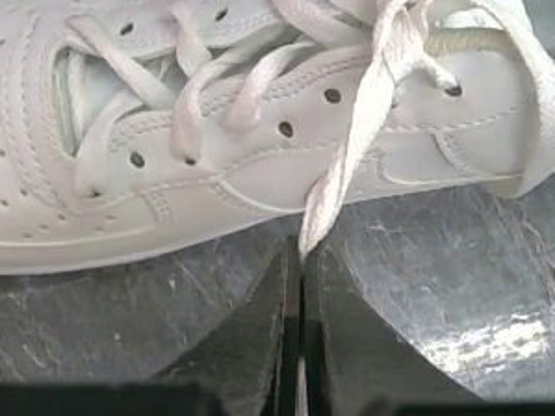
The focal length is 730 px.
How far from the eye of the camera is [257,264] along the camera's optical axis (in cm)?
25.6

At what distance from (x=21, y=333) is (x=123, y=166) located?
101 millimetres

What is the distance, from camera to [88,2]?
19.3 centimetres

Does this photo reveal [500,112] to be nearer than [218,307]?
Yes

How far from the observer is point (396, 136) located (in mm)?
168

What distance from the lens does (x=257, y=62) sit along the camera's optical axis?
167 mm

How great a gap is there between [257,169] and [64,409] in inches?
5.71

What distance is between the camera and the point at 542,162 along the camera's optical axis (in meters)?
0.164

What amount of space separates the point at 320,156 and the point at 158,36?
49 mm

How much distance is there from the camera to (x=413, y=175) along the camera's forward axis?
0.180m

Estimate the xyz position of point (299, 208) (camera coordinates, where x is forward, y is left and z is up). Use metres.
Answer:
(0.193, -0.006, 0.000)

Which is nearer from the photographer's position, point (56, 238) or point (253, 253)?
point (56, 238)

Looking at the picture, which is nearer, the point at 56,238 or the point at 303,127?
the point at 303,127

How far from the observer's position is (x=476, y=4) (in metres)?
0.143

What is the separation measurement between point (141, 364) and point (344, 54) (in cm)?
14.5

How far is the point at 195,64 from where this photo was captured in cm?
17.2

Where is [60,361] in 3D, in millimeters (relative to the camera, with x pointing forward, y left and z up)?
(253, 73, -51)

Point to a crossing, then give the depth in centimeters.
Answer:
(396, 4), 14.1 centimeters
